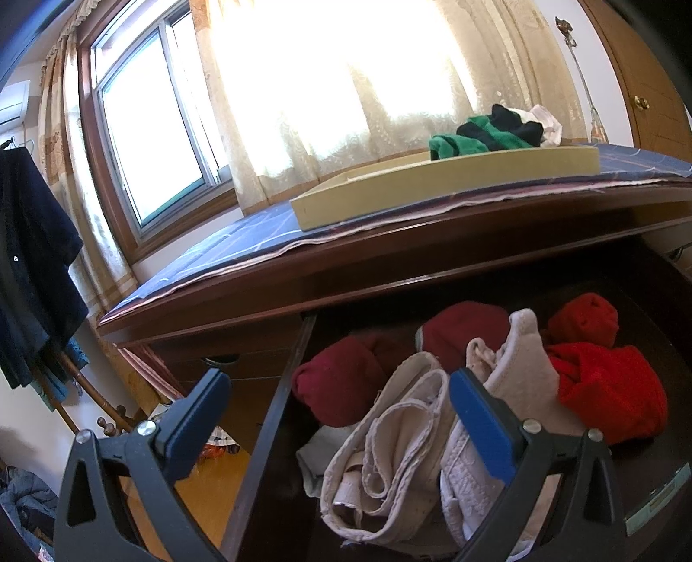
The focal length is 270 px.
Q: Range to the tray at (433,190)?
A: 18.7 centimetres
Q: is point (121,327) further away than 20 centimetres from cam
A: yes
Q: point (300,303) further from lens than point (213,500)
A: no
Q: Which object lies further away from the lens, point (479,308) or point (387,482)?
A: point (479,308)
